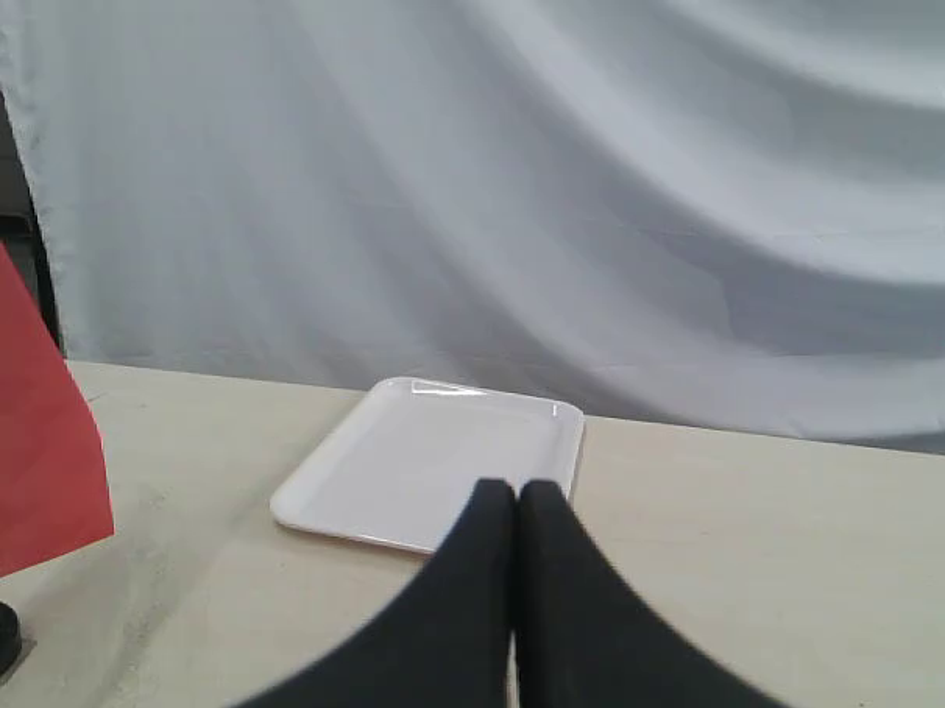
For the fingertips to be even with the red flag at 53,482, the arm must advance 23 cm.
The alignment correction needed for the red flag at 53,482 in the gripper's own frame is 22 cm left and 12 cm down.
